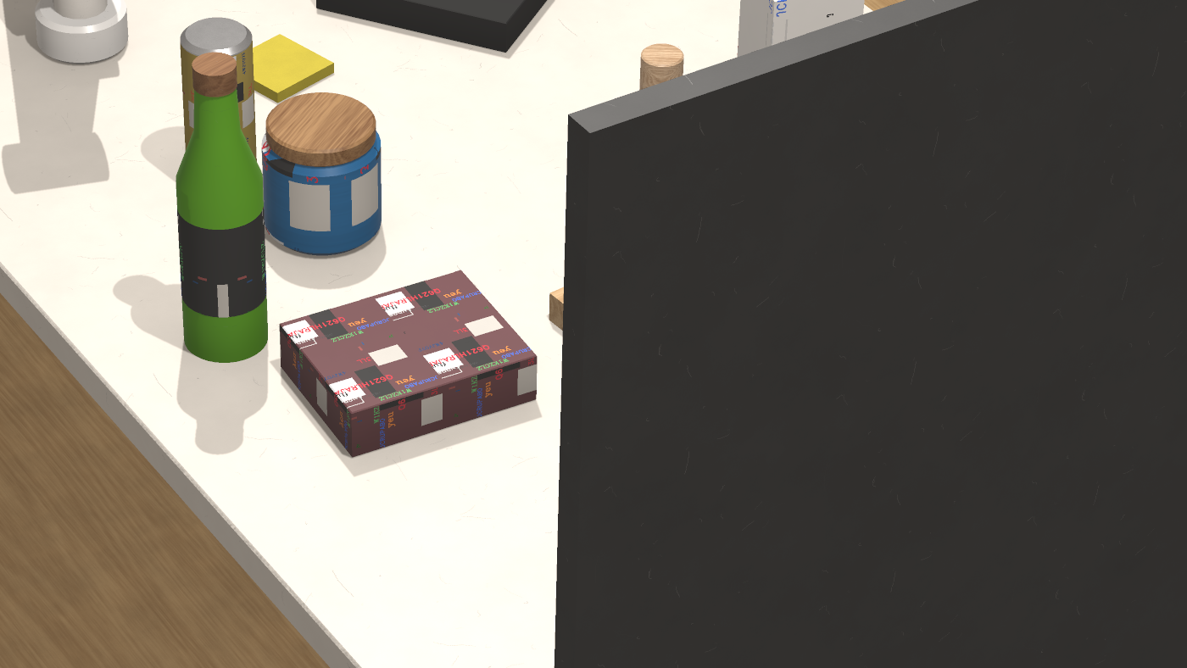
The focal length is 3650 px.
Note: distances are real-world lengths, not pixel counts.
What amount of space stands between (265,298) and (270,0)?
1.532 ft

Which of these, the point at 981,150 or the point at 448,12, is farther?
the point at 448,12

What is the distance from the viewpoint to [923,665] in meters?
2.221

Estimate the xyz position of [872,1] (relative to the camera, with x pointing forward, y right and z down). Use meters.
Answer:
(4.192, 0.320, -0.382)

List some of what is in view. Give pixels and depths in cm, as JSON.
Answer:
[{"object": "tile", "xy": [286, 68], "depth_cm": 287.9}, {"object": "jar", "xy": [321, 174], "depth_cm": 264.4}]

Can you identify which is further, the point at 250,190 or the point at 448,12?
the point at 448,12

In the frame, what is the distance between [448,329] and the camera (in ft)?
8.390

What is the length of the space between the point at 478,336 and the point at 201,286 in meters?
0.197

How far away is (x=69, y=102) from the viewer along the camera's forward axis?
2.848 metres

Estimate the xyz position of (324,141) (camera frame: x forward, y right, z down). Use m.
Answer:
(2.644, -0.195, -0.139)

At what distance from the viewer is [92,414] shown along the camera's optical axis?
3.539 m

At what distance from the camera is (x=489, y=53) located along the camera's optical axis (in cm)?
292.1

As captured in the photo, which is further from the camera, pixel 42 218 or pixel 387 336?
pixel 42 218

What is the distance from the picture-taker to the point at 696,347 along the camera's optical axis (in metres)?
1.950

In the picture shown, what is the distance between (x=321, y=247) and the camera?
2681 millimetres

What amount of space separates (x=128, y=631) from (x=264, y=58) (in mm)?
647

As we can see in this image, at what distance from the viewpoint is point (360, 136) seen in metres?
2.652

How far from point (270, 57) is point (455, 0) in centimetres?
15.9
